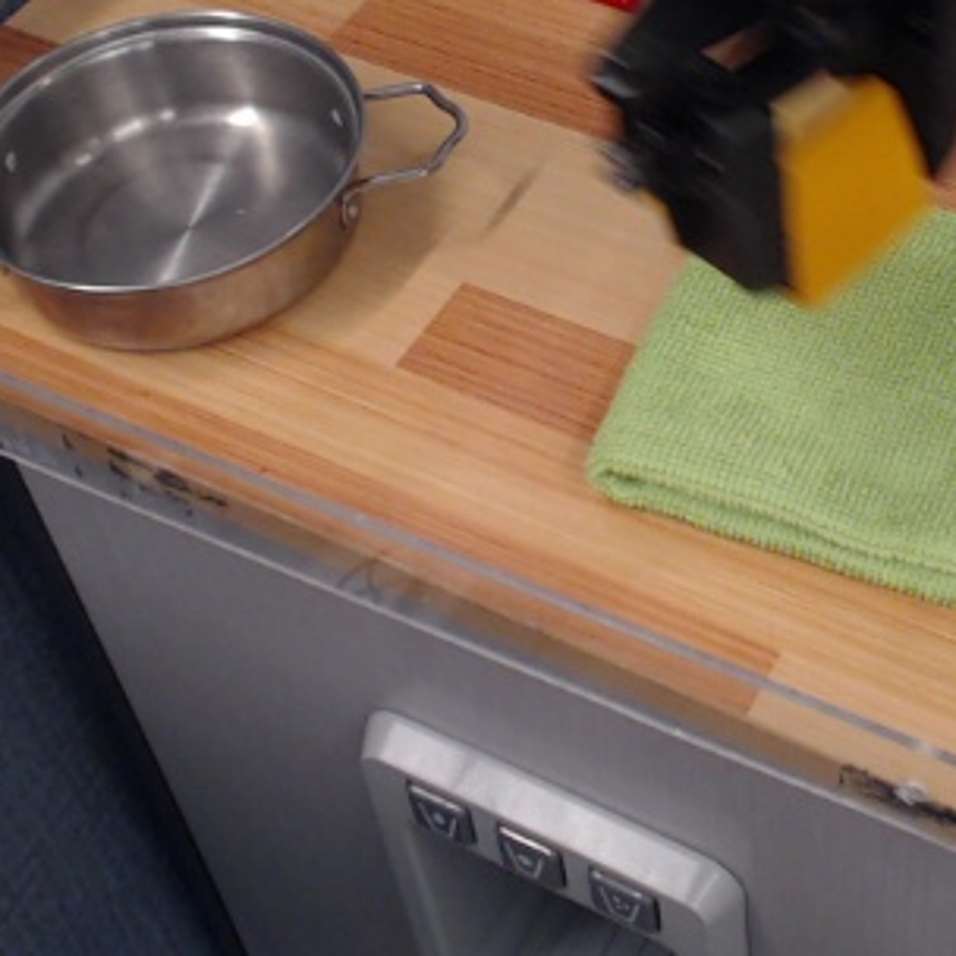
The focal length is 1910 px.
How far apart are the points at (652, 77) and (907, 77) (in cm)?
8.1
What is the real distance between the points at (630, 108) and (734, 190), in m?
0.026
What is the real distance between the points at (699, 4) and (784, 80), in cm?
2.8
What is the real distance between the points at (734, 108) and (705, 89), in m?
0.007
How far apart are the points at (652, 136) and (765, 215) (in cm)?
3.1
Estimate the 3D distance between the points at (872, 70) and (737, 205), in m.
0.063
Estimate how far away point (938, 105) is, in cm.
40.0
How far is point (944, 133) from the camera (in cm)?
40.6
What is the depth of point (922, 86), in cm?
40.1
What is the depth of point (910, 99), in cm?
40.6
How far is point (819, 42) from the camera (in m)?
0.373
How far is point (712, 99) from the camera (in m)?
0.352
